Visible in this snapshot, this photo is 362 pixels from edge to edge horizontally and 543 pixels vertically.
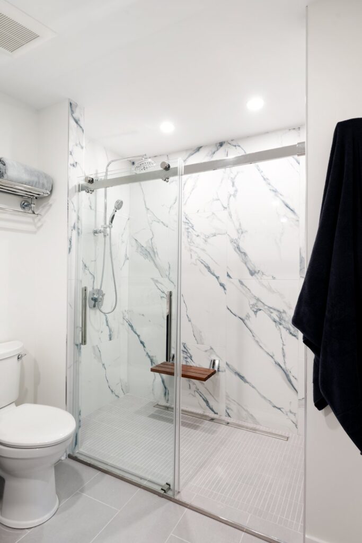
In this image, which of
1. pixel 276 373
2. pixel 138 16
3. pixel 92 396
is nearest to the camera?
pixel 138 16

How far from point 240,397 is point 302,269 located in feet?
4.02

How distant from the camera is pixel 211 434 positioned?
2568mm

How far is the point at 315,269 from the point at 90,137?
235 cm

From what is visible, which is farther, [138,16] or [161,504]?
[161,504]

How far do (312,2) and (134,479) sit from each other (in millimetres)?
2683

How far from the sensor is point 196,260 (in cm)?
298

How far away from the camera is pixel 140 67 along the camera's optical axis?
1.88 m

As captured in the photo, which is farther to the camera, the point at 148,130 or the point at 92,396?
the point at 148,130

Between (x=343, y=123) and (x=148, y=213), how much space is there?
3.61ft

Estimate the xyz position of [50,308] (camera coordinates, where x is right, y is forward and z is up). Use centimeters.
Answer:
(-94, 228, -26)

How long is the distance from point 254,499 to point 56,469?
1265 mm

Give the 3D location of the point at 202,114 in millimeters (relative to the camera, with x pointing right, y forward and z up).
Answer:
(159, 2381, 1178)

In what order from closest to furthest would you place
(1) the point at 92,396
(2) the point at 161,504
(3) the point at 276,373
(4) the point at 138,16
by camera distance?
(4) the point at 138,16 < (2) the point at 161,504 < (1) the point at 92,396 < (3) the point at 276,373

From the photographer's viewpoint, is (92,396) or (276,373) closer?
(92,396)

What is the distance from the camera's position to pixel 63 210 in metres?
2.22

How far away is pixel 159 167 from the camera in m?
1.91

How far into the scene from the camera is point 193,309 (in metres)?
2.99

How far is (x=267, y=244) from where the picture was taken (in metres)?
2.64

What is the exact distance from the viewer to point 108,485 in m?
1.92

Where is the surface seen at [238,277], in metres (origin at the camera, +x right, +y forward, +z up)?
(0.50, 2.77, -0.05)

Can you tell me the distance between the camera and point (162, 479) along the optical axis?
6.20 ft

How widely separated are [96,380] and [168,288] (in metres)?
0.88
